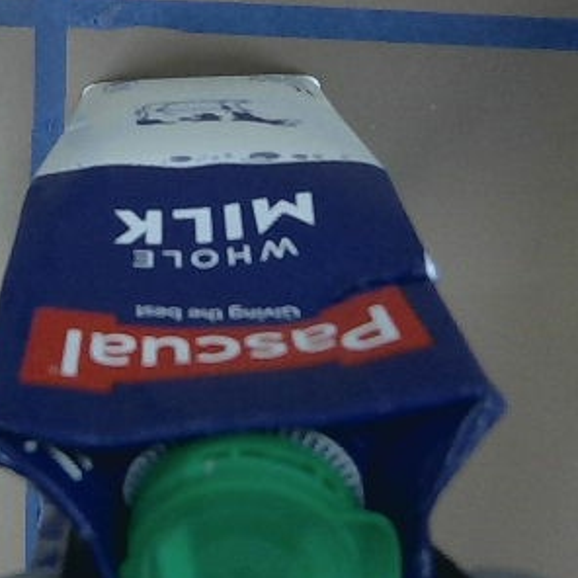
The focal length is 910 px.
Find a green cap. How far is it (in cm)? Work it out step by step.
Location: (258, 559)
Edge pixels: (129, 534), (399, 560)
Size in the image = √((399 − 129)² + (560 − 534)²) = 271 px
Physical size ≈ 3.4 cm
Depth = focal length × physical size ÷ size in the image = 910 × 3.4 ÷ 271 = 11.4 cm
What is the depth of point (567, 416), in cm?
33.1
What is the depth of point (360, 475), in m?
0.12
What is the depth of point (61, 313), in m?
0.14
